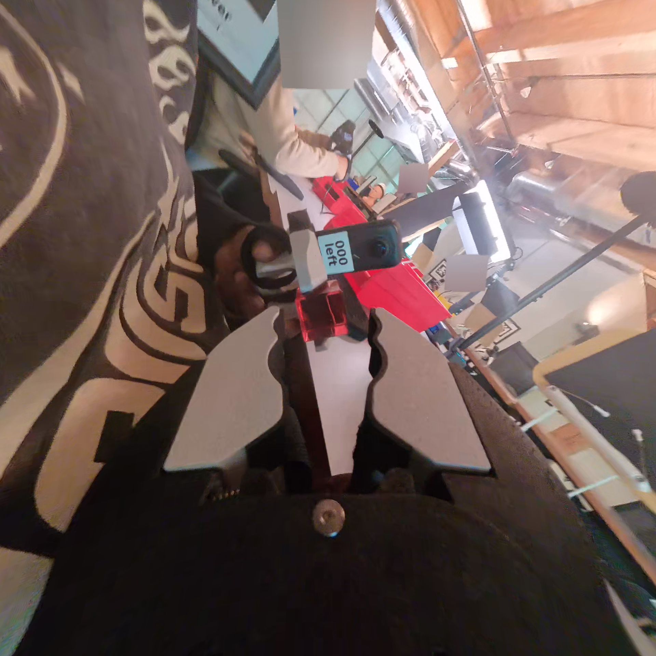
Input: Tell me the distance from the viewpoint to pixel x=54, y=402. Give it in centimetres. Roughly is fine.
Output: 8 cm
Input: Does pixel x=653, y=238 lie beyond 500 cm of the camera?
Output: No
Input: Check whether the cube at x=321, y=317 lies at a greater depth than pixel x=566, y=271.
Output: No
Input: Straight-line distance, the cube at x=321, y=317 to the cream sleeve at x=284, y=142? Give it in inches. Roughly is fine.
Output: 34 in
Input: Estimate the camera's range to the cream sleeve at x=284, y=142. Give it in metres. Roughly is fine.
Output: 0.81 m
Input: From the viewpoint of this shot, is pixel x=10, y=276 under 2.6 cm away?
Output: No
